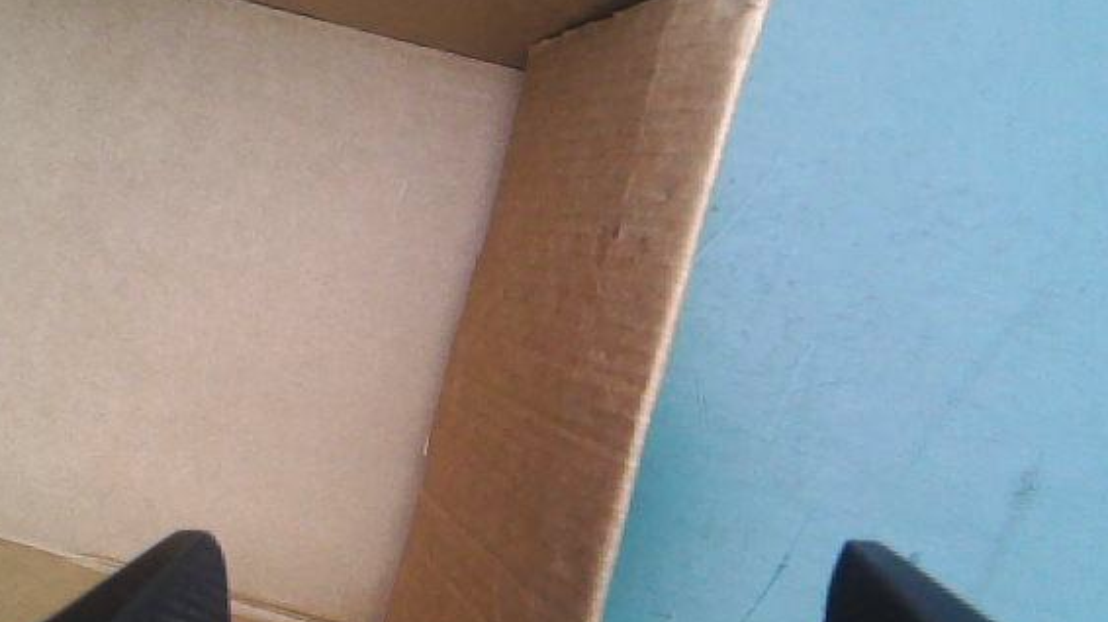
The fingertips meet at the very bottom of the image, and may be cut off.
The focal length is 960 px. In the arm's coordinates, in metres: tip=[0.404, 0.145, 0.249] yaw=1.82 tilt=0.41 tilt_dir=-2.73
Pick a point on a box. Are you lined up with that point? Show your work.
Box: pixel (294, 229)
Where the gripper would land: (546, 523)
Offset right in the image ~ -0.080 m
Offset up in the image ~ 0.073 m
Image right, in the arm's axes = (cos(yaw), sin(yaw)) = (cos(1.82), sin(1.82)) = (-0.247, 0.969)
Image up, in the arm's axes = (-sin(yaw), cos(yaw)) = (-0.969, -0.247)
Move = offset right * image right + offset up * image up = -0.080 * (-0.247, 0.969) + 0.073 * (-0.969, -0.247) = (-0.051, -0.096) m
Goal = tip + move = (0.404, 0.145) + (-0.051, -0.096) = (0.353, 0.049) m
Distance to move = sqrt((-0.051)**2 + (-0.096)**2) = 0.109 m
Lined up (within 0.02 m)? 0.109 >= 0.02, so no
